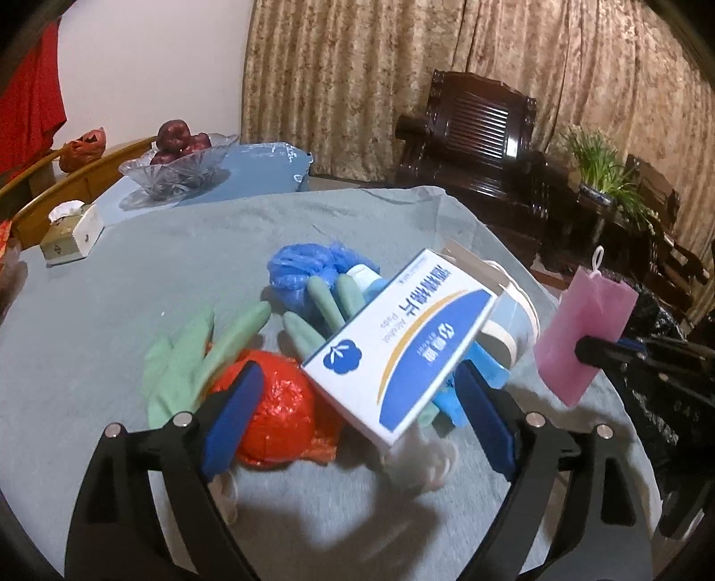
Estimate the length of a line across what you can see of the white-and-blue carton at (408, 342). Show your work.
True size ≈ 5.4 cm
Edge pixels: (370, 301), (444, 381)
Apparent size = √((444 − 370)² + (381 − 301)²) = 109 px
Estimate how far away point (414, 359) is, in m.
0.122
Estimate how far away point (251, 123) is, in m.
1.920
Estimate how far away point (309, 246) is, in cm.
23.3
